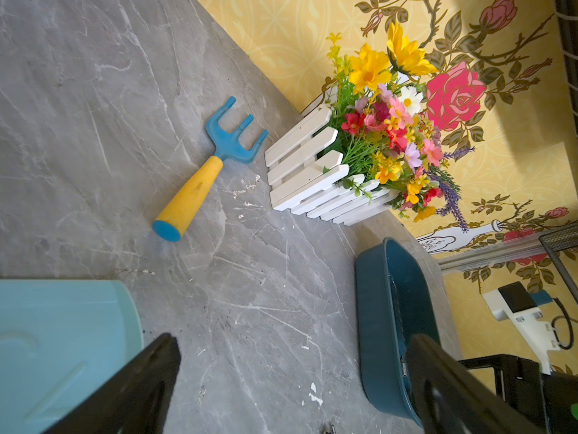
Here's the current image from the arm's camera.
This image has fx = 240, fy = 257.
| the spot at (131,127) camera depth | 23.1 centimetres |
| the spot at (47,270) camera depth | 16.0 centimetres |
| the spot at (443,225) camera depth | 74.4 centimetres |
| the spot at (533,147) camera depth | 52.1 centimetres |
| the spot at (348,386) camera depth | 32.1 centimetres |
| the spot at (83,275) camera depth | 17.2 centimetres |
